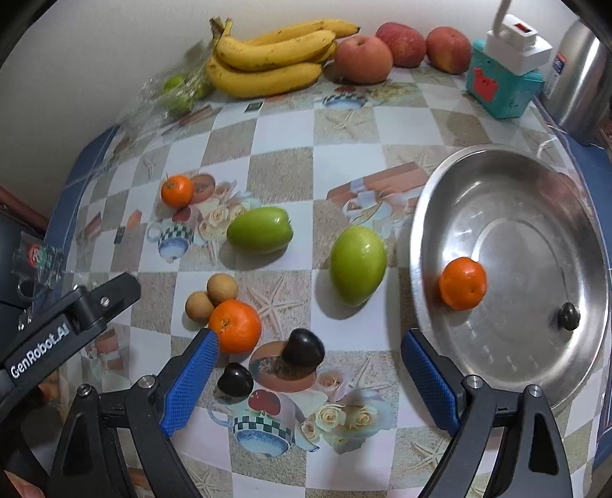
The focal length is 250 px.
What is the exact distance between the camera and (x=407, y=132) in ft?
0.712

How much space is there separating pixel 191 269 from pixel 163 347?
0.271 feet

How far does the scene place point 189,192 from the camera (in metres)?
0.234

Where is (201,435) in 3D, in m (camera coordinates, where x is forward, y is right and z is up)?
(0.158, -0.095, -0.165)

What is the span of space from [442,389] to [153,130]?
0.489 meters

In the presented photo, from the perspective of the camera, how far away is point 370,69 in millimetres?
227

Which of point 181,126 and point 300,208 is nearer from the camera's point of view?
point 300,208

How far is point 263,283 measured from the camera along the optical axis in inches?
7.74

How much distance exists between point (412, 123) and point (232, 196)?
0.205 meters

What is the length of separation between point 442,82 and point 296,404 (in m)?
0.410

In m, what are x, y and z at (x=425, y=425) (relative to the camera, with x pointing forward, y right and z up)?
(0.131, 0.089, -0.130)

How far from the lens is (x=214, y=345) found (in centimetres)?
10.7

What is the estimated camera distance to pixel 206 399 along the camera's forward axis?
16.9 centimetres

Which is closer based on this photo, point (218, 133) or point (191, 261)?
point (191, 261)

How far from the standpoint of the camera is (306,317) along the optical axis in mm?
181

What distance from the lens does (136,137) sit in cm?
34.5

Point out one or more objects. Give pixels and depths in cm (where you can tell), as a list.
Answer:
- steel plate (509,181): 17.0 cm
- small dark fruit (569,315)
- teal box (505,81)

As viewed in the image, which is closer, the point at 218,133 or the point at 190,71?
the point at 218,133
